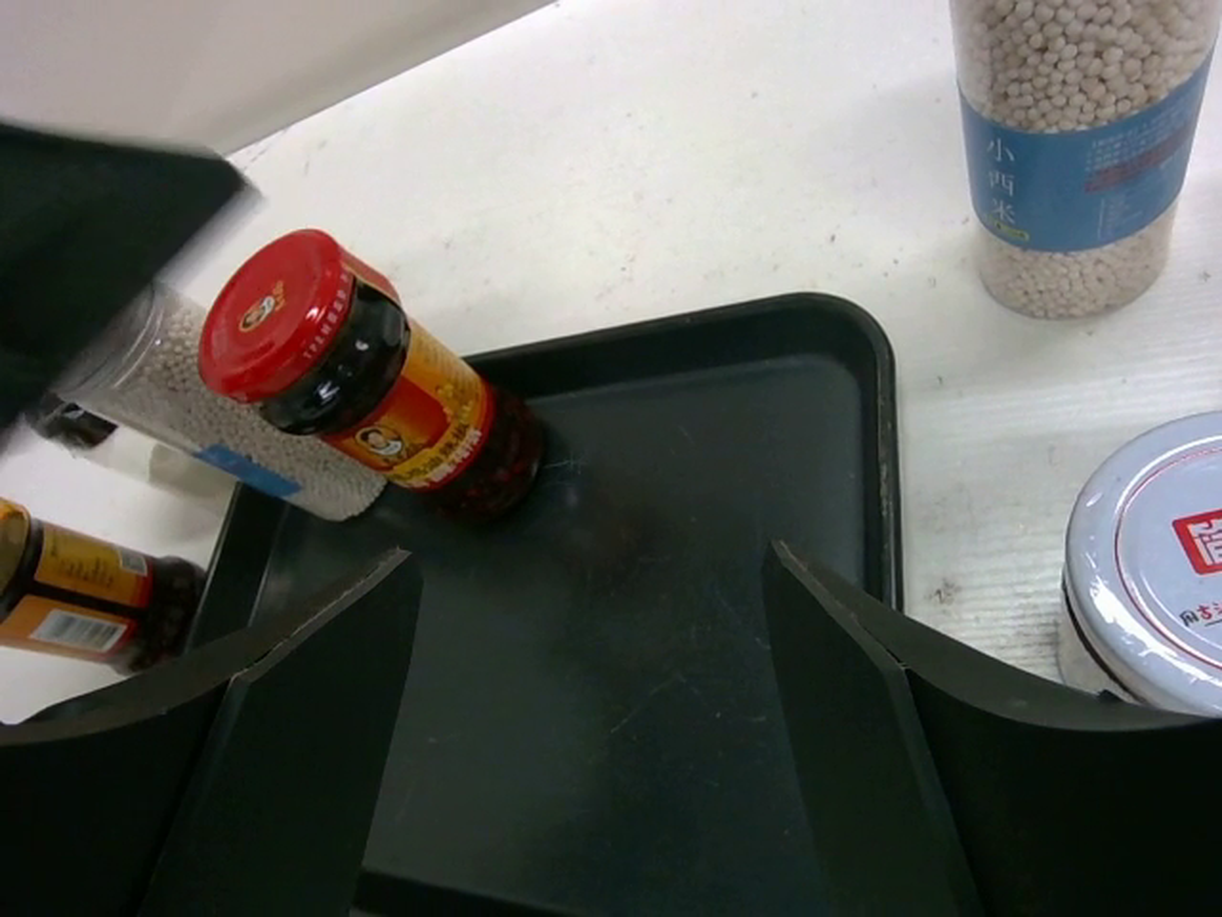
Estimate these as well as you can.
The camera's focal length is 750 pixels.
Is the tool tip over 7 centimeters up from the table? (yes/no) Yes
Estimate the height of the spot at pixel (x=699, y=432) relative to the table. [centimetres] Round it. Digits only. 0
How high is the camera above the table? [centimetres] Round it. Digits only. 26
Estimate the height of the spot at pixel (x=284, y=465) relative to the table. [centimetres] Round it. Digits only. 6
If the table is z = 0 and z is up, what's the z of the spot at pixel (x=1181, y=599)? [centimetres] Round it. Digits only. 9
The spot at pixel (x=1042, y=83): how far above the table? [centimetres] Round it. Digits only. 10
